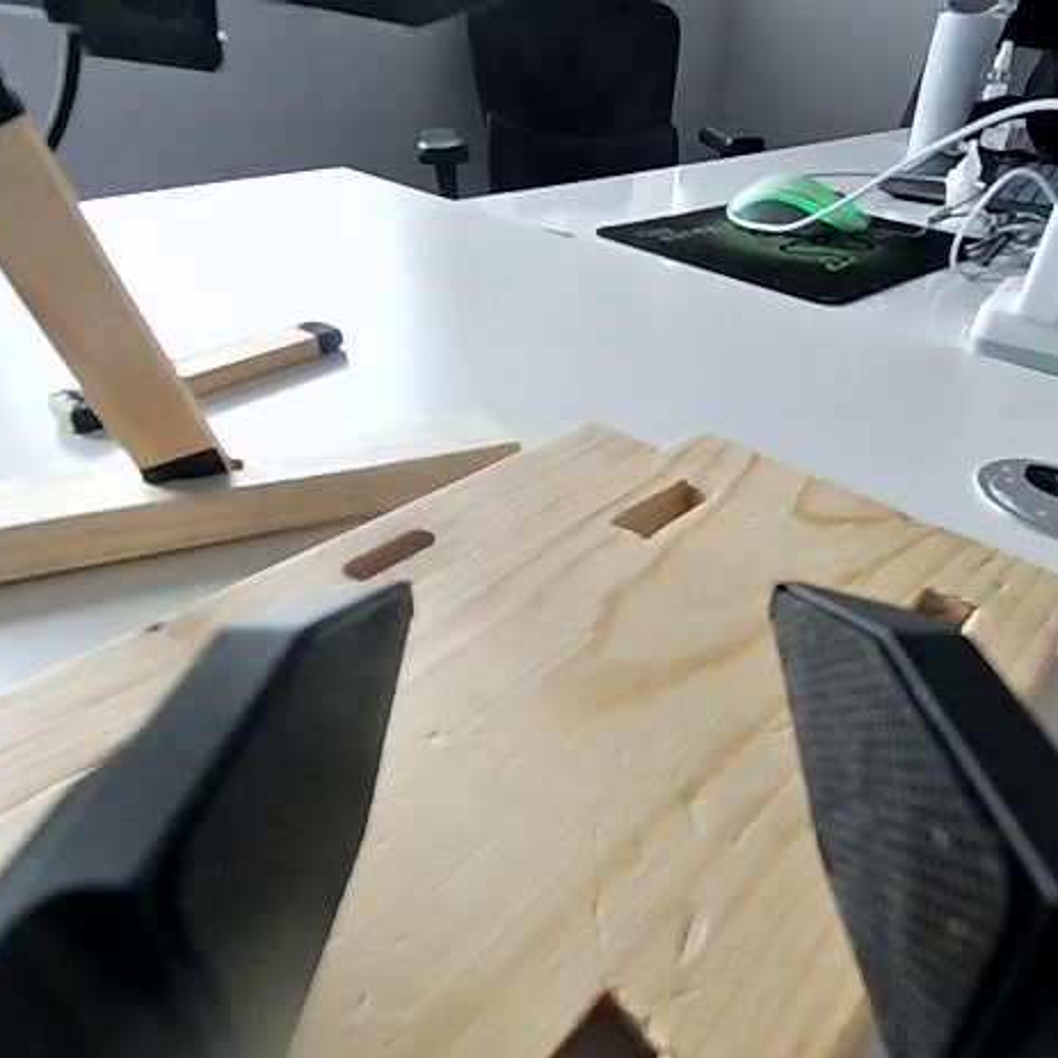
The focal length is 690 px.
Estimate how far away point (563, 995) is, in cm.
11.0
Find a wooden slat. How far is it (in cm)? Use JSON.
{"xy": [3, 181], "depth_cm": 17.7}
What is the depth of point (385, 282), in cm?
45.9
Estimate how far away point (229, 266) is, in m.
0.472
